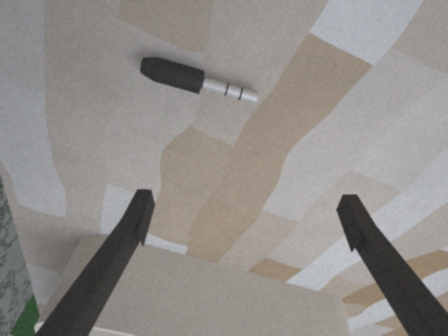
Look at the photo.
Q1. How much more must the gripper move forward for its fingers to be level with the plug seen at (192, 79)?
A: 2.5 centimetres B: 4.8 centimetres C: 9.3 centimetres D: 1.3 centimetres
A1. B

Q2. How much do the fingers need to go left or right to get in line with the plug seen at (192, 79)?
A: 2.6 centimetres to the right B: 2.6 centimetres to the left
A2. B

